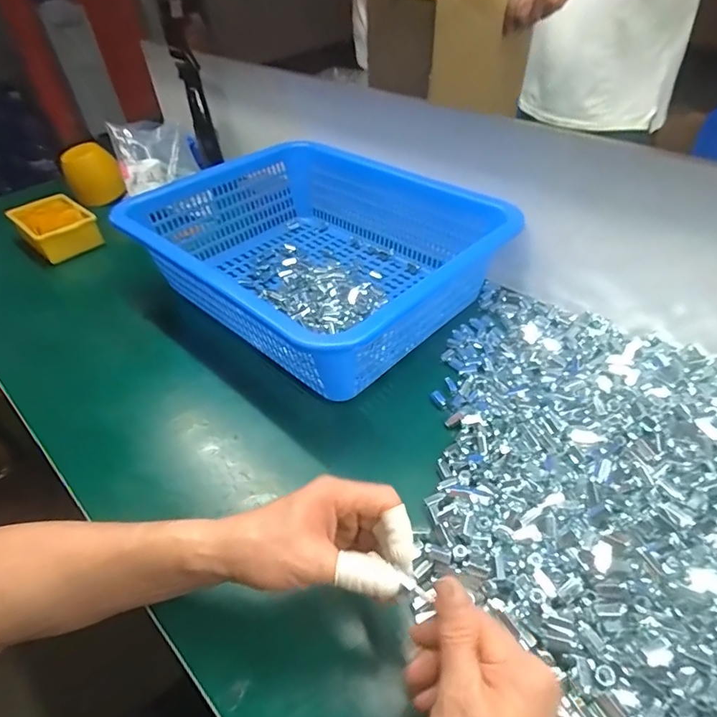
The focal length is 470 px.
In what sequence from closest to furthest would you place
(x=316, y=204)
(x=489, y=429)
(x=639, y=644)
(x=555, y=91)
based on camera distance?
(x=639, y=644) < (x=489, y=429) < (x=316, y=204) < (x=555, y=91)

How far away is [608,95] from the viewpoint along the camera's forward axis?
104.3 centimetres

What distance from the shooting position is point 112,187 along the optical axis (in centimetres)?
95.4

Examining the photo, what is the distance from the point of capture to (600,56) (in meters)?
1.069

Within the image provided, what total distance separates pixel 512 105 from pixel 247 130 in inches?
21.83

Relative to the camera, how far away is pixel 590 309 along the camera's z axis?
0.607 meters

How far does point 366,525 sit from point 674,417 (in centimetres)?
29.9

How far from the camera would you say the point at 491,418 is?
1.590 ft

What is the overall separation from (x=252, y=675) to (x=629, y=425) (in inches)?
14.68

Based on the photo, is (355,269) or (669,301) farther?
(355,269)

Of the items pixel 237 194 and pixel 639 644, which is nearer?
pixel 639 644

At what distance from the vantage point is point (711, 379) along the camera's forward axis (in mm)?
483

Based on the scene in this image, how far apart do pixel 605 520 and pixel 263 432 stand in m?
0.333

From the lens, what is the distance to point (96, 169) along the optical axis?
3.023ft

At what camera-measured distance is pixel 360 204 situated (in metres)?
0.810

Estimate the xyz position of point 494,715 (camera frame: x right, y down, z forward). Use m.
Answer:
(0.071, 0.185, 0.248)

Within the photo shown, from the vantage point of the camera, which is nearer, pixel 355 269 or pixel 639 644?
pixel 639 644

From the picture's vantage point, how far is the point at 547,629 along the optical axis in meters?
0.345

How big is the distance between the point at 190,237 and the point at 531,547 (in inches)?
25.66

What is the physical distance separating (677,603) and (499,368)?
0.278 metres

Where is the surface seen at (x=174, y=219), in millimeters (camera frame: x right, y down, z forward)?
(-277, -210, 717)

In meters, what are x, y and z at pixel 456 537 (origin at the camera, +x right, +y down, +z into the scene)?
(0.083, 0.150, 0.400)

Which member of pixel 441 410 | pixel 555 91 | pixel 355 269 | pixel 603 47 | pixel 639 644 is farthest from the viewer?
pixel 555 91
